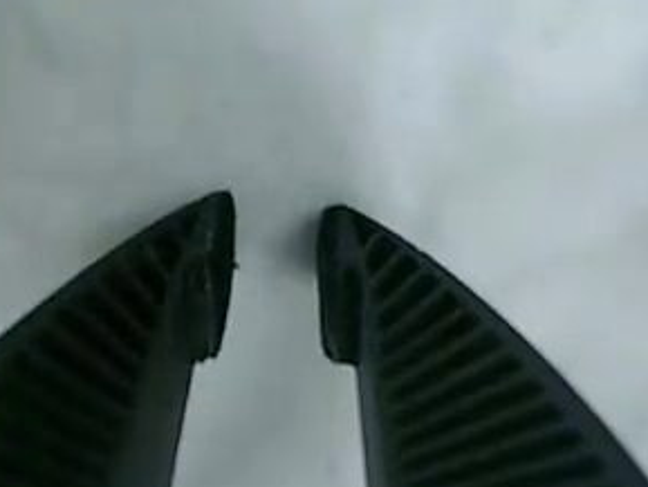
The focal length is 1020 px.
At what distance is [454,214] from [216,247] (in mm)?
31

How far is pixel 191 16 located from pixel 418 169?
3.4cm

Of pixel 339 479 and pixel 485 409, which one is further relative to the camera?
pixel 339 479

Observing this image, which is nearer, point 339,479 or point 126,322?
point 126,322

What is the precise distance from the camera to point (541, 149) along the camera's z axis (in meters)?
0.129

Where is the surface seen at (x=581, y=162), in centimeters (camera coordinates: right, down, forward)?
(3.3, -1.0, 13.0)

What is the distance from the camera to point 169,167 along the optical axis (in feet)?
0.419

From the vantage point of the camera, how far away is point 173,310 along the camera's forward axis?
0.361 feet

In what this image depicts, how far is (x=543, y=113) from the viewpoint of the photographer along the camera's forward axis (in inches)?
4.96

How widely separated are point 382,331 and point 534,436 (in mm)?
22

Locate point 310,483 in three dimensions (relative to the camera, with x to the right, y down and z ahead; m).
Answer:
(-0.002, 0.034, 0.152)

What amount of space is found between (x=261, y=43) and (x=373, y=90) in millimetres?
15

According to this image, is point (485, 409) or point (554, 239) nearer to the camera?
point (485, 409)

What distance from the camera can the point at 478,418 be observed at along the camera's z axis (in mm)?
96

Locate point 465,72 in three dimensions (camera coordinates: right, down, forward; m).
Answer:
(0.018, -0.021, 0.125)

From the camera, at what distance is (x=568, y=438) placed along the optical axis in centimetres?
9.3

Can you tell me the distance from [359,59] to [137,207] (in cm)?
3.5

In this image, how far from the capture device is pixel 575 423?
0.309 ft

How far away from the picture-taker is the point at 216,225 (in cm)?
12.4

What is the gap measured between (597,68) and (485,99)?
14 mm

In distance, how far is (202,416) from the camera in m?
0.146
